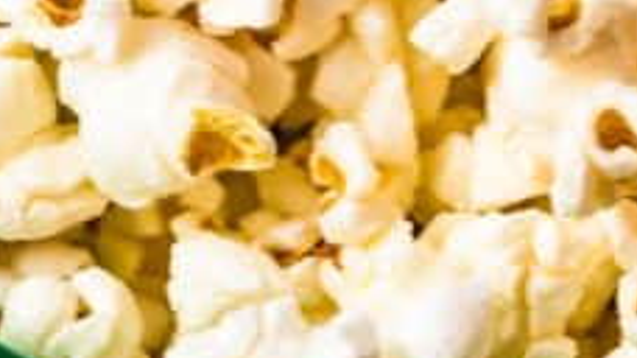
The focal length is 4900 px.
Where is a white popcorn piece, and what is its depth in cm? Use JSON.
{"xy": [163, 113], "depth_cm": 60.8}
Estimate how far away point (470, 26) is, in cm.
61.8
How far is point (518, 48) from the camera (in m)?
0.62
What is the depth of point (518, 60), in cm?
61.7
